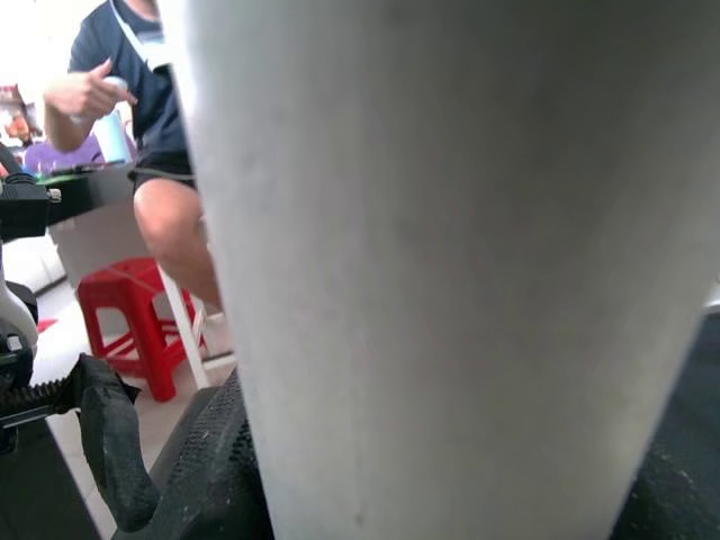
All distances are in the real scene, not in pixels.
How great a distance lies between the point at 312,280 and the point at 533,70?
0.030 meters

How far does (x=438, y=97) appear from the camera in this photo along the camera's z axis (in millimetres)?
42

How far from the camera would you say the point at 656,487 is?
62 millimetres

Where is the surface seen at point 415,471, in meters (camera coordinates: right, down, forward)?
(0.007, 0.025, 0.057)

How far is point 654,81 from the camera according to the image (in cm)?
4.0

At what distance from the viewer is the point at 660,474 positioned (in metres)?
0.064

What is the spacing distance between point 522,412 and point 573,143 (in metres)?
0.030

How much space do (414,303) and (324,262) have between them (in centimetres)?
1.0

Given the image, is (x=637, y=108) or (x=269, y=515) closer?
(x=637, y=108)

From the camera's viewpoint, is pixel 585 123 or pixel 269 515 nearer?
pixel 585 123

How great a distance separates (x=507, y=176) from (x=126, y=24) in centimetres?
115.8

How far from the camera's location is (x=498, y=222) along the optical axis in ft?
0.146

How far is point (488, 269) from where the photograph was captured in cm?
4.6

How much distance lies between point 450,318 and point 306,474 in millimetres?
30

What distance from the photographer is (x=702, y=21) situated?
37 millimetres

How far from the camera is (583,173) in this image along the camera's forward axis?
4.4 cm

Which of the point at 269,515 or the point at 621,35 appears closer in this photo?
the point at 621,35

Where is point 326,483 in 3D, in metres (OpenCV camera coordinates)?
(-0.005, 0.028, 0.060)

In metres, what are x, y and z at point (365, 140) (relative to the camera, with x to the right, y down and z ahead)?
(0.000, -0.012, 0.044)

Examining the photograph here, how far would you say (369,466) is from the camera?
0.057m

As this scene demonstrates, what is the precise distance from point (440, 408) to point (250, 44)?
1.70 inches
